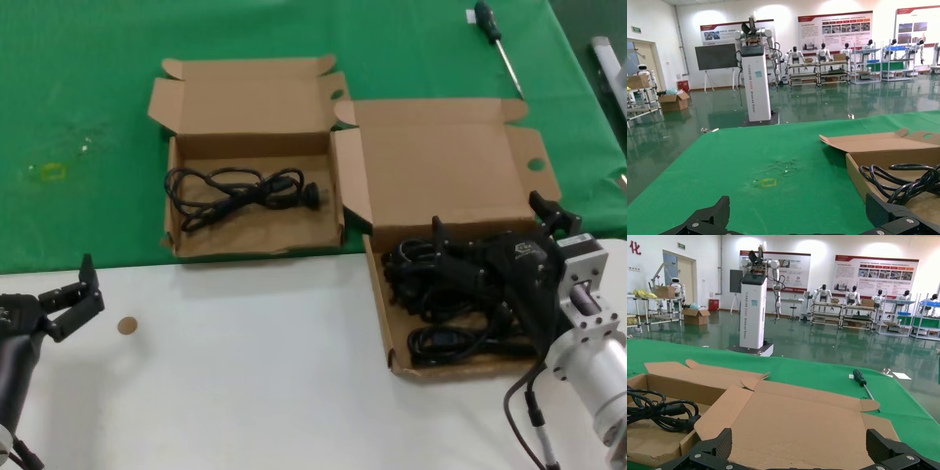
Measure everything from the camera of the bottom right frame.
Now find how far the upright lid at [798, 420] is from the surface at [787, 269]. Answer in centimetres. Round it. 686 centimeters
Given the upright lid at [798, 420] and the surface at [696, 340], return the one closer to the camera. the upright lid at [798, 420]
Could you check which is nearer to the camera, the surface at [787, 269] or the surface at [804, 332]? the surface at [804, 332]
